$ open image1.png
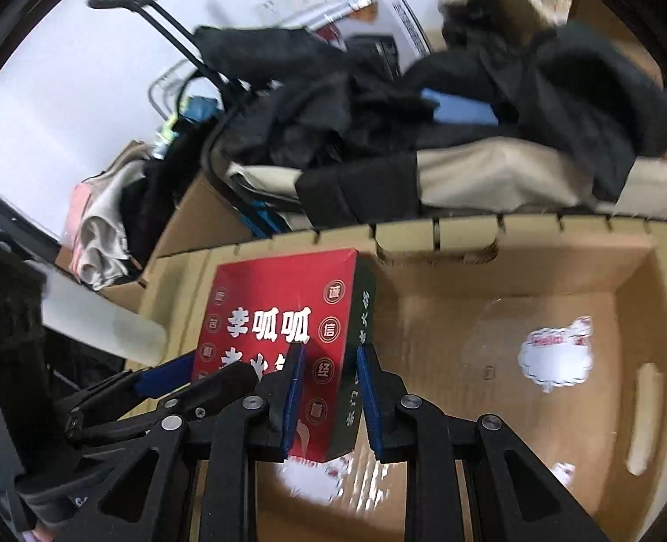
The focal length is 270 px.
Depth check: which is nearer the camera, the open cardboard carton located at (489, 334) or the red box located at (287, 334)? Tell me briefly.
The red box, I think.
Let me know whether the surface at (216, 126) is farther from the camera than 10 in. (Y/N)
Y
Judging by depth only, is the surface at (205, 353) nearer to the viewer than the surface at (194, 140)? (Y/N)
Y
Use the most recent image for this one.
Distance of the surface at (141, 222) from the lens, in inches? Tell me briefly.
Somewhere near 16.6 in.
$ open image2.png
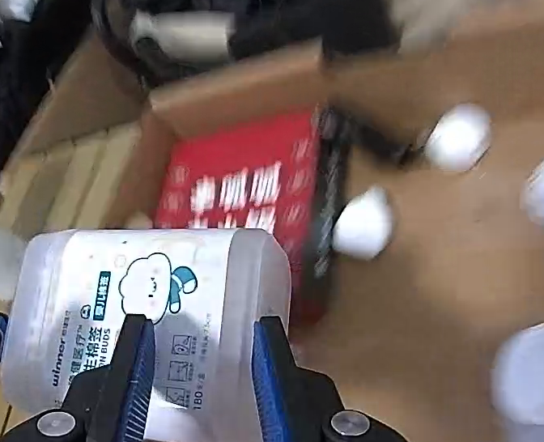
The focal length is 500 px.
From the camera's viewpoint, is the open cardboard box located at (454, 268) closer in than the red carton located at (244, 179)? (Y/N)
Y
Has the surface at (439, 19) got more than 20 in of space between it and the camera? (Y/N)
N
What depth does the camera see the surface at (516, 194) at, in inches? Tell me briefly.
Roughly 8.6 in from the viewpoint.
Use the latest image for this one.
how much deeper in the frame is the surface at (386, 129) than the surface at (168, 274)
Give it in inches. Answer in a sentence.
The surface at (386, 129) is 5.0 in farther back.
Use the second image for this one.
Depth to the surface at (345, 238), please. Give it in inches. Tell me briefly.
Around 9.6 in.
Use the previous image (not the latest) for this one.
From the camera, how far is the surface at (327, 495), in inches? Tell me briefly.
Looks like 5.9 in.
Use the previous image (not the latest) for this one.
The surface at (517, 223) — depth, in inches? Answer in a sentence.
I'd estimate 7.3 in.
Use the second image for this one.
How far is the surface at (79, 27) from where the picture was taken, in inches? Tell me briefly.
Maybe 24.0 in.
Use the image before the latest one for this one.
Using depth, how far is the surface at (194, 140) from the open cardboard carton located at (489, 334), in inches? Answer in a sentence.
I'd say 22.5 in.
